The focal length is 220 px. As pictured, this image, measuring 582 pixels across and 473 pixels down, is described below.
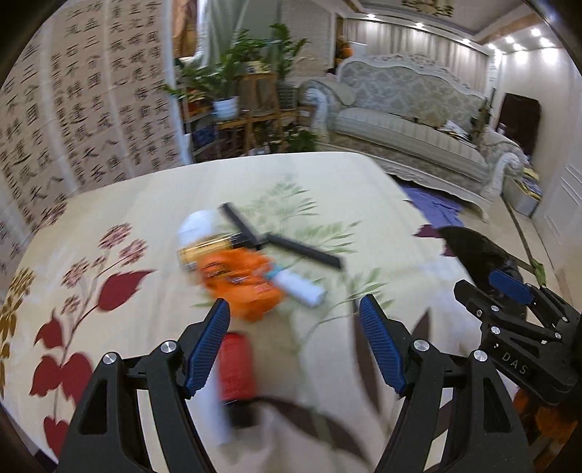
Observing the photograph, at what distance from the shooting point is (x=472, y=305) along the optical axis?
0.119m

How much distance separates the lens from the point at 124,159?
73.9 centimetres

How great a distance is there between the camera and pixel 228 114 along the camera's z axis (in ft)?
3.640

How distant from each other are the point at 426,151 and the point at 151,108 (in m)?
1.693

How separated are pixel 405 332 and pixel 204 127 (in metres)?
1.630

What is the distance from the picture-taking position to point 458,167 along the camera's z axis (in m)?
1.206

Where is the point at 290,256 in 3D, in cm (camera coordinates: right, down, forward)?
(-0.3, 1.2, 22.8)

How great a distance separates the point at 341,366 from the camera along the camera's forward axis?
0.150 m

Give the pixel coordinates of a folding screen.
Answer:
(91, 109)

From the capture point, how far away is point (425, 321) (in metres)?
0.172

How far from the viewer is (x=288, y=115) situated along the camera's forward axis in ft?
4.194

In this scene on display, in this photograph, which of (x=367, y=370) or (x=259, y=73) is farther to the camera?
(x=259, y=73)

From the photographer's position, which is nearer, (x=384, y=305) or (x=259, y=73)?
(x=384, y=305)

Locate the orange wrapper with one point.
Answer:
[240, 284]

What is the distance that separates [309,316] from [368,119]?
1.640m

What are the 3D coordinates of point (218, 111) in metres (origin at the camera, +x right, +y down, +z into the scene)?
(-0.445, -0.784, 1.089)

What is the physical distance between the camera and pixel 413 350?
0.069 m

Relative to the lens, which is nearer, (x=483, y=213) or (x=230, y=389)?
(x=230, y=389)

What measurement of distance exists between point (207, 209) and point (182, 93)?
3.279ft
